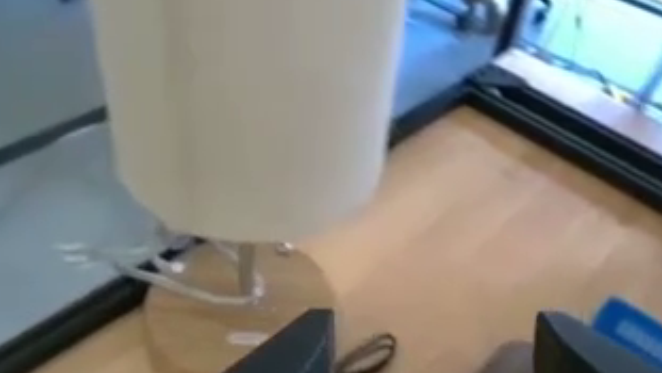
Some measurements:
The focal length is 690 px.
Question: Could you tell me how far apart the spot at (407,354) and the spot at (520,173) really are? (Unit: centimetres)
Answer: 28.7

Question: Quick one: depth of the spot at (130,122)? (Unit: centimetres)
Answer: 34.4

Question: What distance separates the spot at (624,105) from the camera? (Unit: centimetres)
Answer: 84.3

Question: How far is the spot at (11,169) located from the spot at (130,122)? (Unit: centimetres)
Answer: 172.6

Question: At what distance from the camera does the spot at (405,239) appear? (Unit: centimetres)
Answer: 62.7

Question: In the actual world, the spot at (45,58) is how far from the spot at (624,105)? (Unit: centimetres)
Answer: 200.2

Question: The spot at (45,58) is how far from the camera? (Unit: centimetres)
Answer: 233.2

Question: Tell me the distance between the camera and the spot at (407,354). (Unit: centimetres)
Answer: 52.8

